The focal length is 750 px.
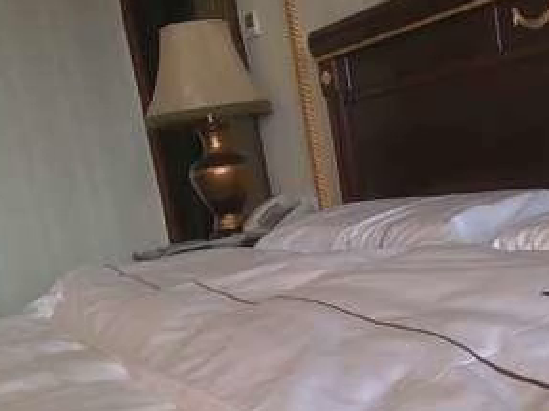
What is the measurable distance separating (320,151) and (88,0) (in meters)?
1.87

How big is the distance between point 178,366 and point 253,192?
2.05 meters

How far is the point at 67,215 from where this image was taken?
12.434ft

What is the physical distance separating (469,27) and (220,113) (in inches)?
42.36

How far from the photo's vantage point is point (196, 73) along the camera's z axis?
8.536ft

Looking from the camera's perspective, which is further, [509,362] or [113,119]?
[113,119]

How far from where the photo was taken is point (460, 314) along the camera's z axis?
26.63 inches

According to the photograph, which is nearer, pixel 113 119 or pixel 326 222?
pixel 326 222

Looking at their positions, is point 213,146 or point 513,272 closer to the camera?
point 513,272

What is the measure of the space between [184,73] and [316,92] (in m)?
0.45

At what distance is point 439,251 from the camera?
992 mm

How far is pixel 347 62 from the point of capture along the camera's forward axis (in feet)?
7.35

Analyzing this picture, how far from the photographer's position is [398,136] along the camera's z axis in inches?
82.57

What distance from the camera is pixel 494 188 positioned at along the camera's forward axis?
180.5cm

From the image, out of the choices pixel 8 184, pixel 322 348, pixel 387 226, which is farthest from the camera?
pixel 8 184

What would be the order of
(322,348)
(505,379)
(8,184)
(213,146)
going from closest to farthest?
(505,379) < (322,348) < (213,146) < (8,184)

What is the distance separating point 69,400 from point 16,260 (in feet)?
9.79

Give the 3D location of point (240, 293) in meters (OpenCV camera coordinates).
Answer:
(-0.046, 0.124, 1.046)

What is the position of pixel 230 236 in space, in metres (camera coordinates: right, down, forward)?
(-0.146, 0.112, 2.638)

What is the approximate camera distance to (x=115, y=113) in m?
3.92

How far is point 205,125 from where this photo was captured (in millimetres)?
2713

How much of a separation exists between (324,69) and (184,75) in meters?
0.53

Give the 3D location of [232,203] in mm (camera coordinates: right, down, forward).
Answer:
(-142, 0, 2718)
